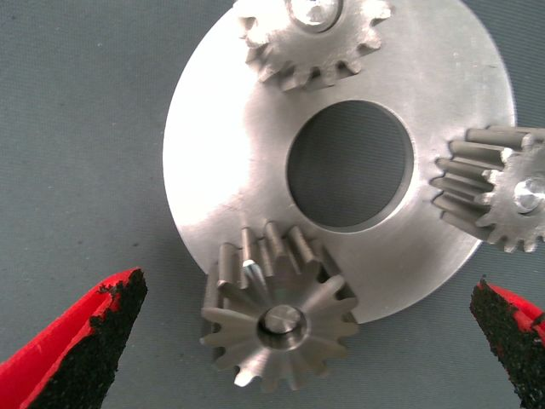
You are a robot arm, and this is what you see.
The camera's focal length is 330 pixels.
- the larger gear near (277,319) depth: 11 cm
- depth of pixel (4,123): 11 cm
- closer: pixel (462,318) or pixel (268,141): Pixel (268,141)
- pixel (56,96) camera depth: 11 cm
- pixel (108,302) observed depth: 8 cm
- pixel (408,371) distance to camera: 17 cm
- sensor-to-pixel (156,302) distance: 14 cm
